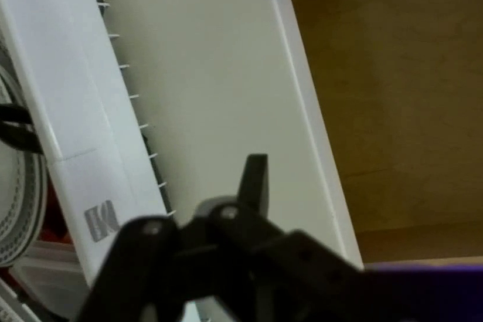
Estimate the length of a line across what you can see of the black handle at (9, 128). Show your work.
Physical span ≈ 3.7 cm
Endpoints: (3, 142), (21, 106)
Apparent span = √((21 − 3)² + (142 − 106)²) = 40 px
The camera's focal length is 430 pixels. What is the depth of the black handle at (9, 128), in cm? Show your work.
Depth = focal length × physical span / apparent span = 430 × 3.7 / 40 = 39.8 cm
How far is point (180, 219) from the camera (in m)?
0.526
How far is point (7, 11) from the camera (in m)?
0.362
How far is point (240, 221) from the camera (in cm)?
11.1
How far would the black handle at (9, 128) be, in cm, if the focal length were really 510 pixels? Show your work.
Depth = focal length × physical span / apparent span = 510 × 3.7 / 40 = 47.2 cm
